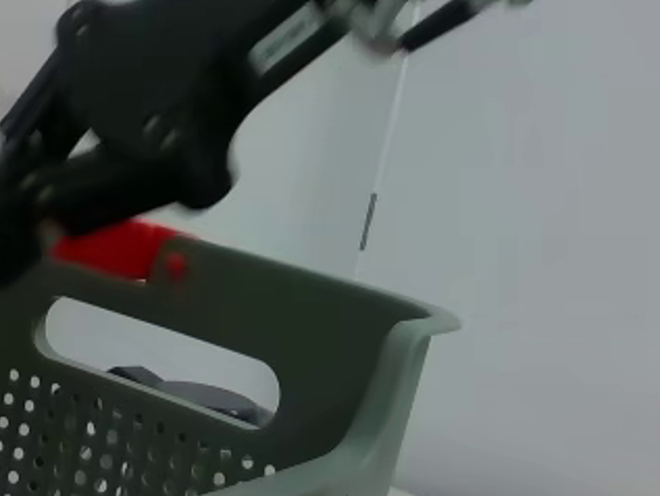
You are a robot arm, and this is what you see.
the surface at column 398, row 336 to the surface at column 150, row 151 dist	3.4 inches
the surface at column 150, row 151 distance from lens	13.8 inches
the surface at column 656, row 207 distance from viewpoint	34.2 inches
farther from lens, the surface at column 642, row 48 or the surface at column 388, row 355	the surface at column 642, row 48
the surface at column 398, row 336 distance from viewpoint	14.0 inches
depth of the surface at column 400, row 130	36.7 inches
